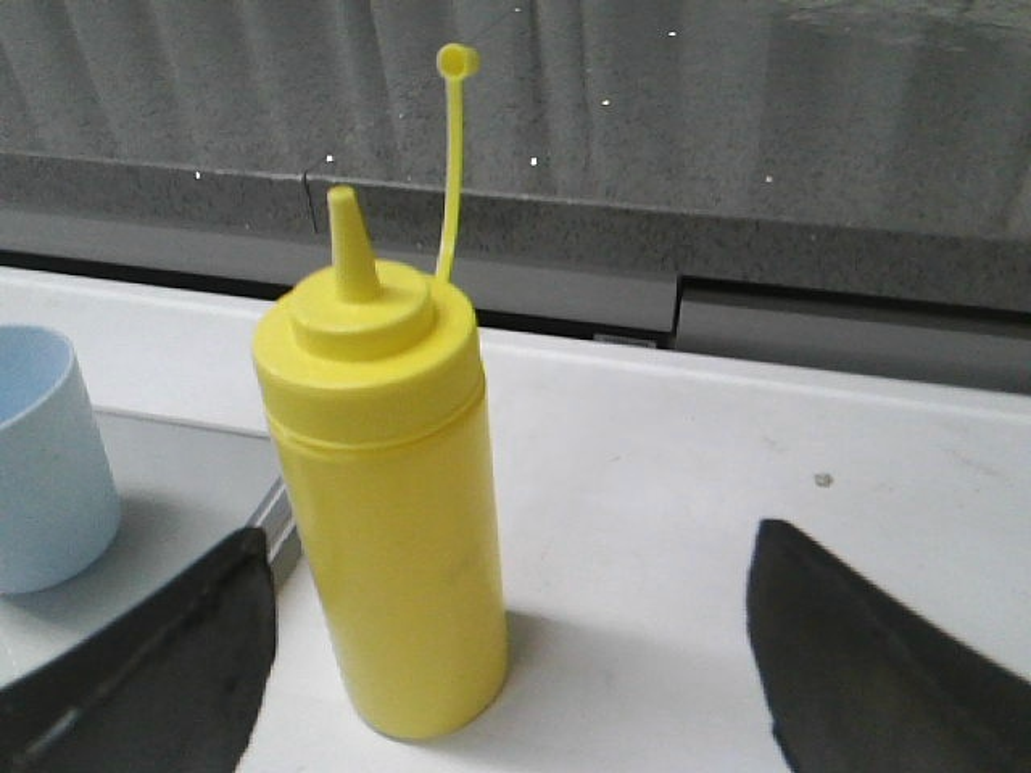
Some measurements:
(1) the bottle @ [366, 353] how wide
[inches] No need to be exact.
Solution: around 2 inches
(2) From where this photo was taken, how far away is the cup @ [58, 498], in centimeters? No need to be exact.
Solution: around 28 centimeters
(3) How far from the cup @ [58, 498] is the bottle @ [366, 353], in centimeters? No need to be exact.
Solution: around 16 centimeters
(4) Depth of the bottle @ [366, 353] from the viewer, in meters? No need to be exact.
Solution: around 0.20 meters
